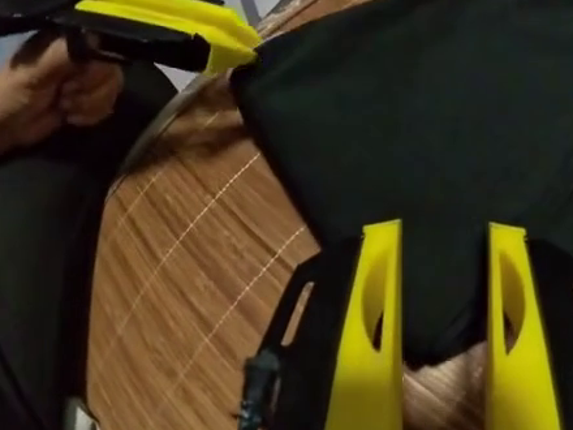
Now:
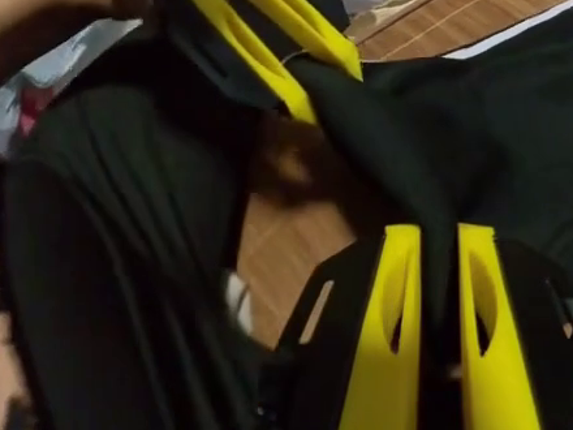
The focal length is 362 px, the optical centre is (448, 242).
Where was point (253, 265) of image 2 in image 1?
[99, 395]
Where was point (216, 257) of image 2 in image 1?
[53, 391]
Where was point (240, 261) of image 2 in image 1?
[89, 389]
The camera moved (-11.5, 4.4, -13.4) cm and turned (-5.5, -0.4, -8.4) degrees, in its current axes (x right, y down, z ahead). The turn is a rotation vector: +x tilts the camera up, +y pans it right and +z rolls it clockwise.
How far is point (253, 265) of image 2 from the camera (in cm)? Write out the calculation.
Same point in image 1: (99, 395)
Lens distortion: too large to triangulate
Estimated depth ~ 36.3 cm
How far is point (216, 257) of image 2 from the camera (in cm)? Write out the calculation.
Same point in image 1: (53, 391)
Lens distortion: too large to triangulate
Estimated depth ~ 32.2 cm
